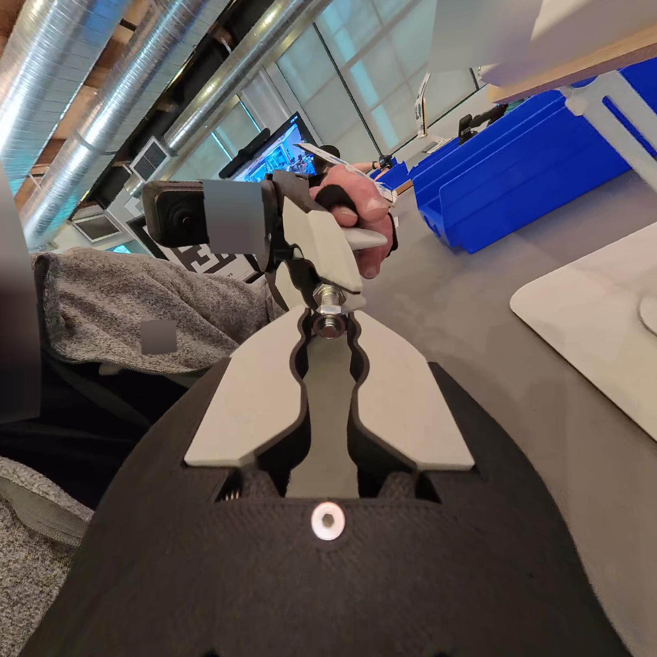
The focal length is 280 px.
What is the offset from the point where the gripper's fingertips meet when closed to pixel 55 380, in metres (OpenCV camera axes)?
(-0.270, 0.059, 0.127)

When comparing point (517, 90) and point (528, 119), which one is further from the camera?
point (528, 119)

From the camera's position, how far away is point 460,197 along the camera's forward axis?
33.3 cm

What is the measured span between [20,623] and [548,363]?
40.1 centimetres

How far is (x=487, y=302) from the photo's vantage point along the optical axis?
0.279 meters

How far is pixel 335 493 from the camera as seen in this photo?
0.212 metres

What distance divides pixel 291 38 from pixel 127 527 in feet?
18.504

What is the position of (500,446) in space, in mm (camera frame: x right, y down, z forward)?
(42, 29, 68)

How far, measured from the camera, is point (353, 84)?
414.8cm

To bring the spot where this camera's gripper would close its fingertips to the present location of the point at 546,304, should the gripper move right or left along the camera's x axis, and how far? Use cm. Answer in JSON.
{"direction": "right", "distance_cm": 18.0}

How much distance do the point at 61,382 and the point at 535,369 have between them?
42.0cm

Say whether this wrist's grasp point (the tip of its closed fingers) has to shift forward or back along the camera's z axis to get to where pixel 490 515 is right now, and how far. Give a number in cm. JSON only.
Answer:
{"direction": "back", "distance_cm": 9.0}

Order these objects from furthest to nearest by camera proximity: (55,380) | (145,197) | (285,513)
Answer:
(55,380) > (145,197) > (285,513)

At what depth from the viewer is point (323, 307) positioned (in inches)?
5.17

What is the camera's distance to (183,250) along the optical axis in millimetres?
801

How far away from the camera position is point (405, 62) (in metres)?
3.959

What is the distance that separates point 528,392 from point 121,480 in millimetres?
217

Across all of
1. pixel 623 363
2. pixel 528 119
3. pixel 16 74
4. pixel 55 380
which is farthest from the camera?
pixel 16 74

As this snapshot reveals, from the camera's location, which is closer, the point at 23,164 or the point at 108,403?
the point at 108,403

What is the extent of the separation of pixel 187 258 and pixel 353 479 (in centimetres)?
80.7

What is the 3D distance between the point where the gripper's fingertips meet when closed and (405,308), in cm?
24.8

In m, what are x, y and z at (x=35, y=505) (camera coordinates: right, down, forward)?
(-0.212, 0.128, 0.199)

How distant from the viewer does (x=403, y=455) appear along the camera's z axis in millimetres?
65

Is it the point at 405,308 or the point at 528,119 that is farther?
the point at 528,119

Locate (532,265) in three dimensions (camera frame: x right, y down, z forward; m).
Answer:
(0.208, -0.064, 0.280)

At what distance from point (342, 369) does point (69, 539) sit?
10.50 inches

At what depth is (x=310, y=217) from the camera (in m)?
0.157
